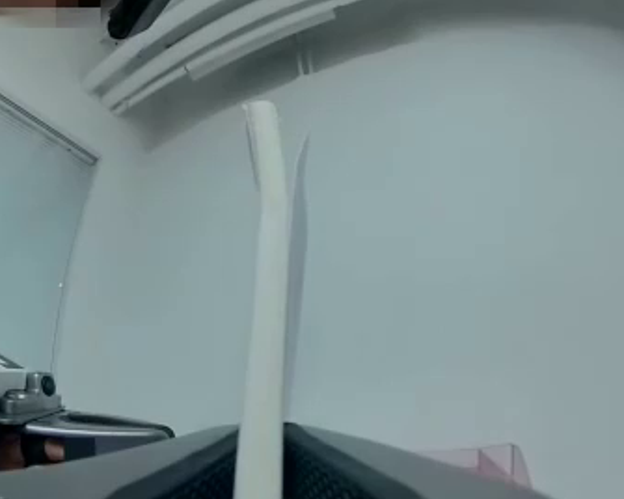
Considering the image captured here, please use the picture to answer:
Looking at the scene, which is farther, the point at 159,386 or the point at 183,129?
the point at 183,129

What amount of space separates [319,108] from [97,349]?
1.43 meters

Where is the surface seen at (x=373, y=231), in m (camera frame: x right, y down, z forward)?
(0.188, -0.056, 0.871)

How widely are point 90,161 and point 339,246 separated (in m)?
1.26

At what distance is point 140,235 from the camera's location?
121.3 cm

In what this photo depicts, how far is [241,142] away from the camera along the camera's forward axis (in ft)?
3.99

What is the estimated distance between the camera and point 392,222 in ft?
2.84

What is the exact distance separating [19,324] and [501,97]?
1.98m

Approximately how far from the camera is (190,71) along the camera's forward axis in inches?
48.12

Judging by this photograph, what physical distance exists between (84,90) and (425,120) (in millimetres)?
1602

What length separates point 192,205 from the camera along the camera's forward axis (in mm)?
1161

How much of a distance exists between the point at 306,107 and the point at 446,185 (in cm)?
67.4

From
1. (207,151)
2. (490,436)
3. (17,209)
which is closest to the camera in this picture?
(490,436)

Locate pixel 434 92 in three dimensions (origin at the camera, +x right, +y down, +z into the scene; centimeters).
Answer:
(47.2, -59.9, 100.1)

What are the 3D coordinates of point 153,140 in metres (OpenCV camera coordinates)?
(-0.928, -0.690, 1.511)

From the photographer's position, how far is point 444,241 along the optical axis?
2.612 feet

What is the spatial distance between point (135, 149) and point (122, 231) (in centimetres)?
50.8

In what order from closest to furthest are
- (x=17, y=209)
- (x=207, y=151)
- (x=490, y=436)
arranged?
(x=490, y=436) < (x=17, y=209) < (x=207, y=151)

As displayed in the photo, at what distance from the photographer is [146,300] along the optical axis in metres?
1.04

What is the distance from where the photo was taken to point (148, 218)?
1241 millimetres

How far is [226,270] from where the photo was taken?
0.97 m

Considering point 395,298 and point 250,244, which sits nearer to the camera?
point 395,298

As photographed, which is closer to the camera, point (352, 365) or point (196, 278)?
point (352, 365)
